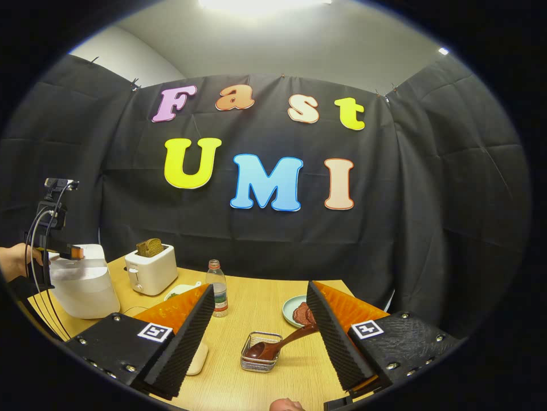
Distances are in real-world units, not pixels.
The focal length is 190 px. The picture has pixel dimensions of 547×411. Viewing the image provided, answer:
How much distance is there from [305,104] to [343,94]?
33.3 centimetres

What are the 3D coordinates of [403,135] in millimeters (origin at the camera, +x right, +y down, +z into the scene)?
(910, -547, 939)

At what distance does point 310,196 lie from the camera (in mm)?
959

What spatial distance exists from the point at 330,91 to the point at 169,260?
1449 mm

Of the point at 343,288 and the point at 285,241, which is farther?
the point at 285,241

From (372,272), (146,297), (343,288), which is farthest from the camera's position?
(372,272)

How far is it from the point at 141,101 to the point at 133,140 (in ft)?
1.410

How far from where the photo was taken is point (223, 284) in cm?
46.3

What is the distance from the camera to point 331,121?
0.980 m

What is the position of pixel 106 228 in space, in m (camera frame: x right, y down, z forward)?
(-1.198, 0.181, 0.899)

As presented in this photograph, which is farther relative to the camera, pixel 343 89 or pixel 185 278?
pixel 343 89

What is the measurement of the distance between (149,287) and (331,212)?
931 mm

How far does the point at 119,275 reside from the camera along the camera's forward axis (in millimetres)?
555

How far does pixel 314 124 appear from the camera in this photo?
977mm

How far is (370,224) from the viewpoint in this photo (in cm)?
93.3

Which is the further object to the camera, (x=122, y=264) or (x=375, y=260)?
(x=375, y=260)

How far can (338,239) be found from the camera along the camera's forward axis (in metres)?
0.940

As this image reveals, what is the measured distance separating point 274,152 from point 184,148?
20.46 inches

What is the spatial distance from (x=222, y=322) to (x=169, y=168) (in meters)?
0.936

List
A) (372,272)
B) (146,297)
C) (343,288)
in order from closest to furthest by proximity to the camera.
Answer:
(146,297) < (343,288) < (372,272)

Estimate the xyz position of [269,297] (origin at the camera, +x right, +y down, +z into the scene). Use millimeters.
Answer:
(-8, 388, 610)

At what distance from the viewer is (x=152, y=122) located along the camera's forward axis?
0.928 m

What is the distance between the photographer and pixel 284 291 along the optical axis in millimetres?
659
